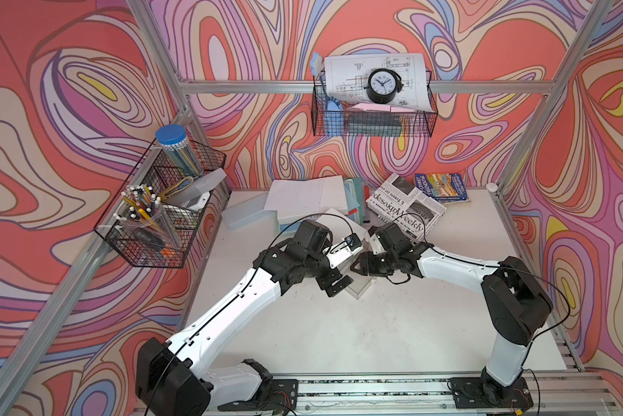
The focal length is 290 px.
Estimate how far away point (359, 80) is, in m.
0.851
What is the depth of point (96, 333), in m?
0.635
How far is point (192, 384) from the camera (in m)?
0.387
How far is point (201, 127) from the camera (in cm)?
102.2
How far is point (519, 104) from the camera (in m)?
0.984
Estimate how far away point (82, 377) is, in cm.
59.5
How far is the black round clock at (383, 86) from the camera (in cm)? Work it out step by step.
Edges: (375, 102), (391, 69)
Real size ≈ 10.8 cm
Size in pixels = √((391 - 375)² + (102 - 69)²) = 37 px
Distance = focal length × real size / size in pixels = 290 × 10.8 / 37 = 84.6 cm
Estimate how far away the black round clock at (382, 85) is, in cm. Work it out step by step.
Edges: (368, 78), (396, 92)
Real size ≈ 9.0 cm
Size in pixels = √((396 - 368)² + (92 - 78)²) = 31 px
Distance = focal length × real size / size in pixels = 290 × 9.0 / 31 = 84.2 cm
